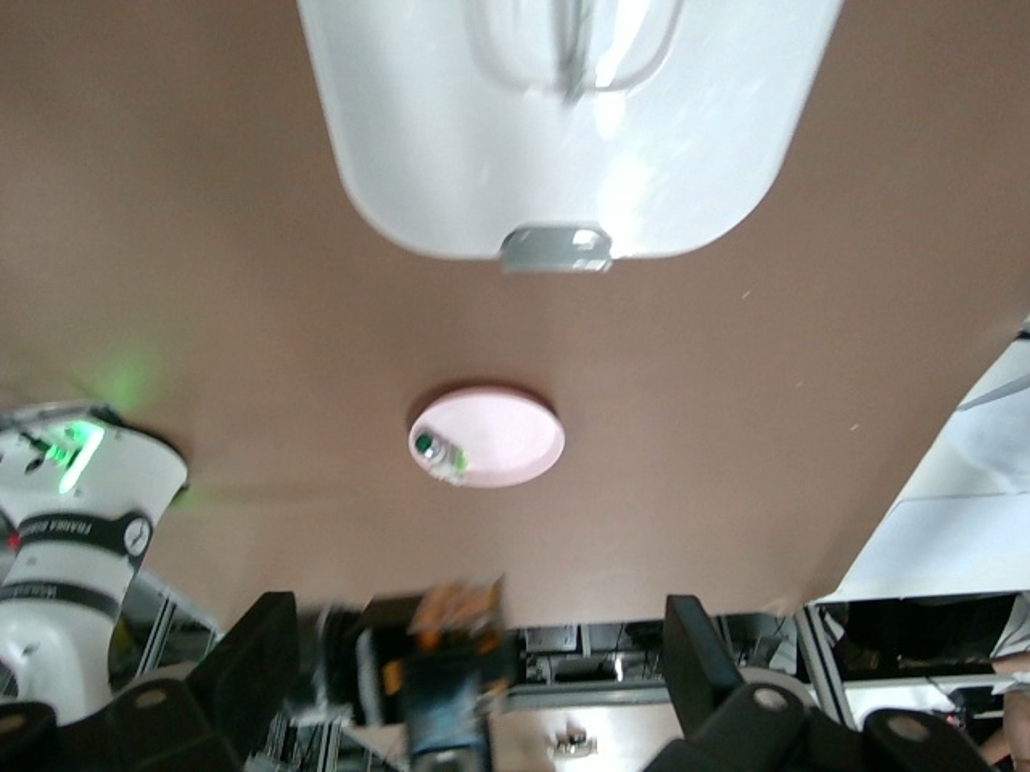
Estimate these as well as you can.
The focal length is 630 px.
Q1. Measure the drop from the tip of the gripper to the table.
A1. 0.391 m

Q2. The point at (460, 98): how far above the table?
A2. 0.154 m

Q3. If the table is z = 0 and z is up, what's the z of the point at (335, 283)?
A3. 0.000 m

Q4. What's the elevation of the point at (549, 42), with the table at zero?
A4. 0.153 m

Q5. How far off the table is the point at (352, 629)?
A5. 0.330 m

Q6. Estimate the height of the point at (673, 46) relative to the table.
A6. 0.152 m

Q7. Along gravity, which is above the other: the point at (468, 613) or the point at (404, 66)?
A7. the point at (468, 613)

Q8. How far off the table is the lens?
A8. 0.452 m

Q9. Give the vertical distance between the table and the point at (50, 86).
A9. 0.000 m

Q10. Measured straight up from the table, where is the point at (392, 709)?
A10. 0.368 m

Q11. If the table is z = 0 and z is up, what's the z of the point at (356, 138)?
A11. 0.153 m

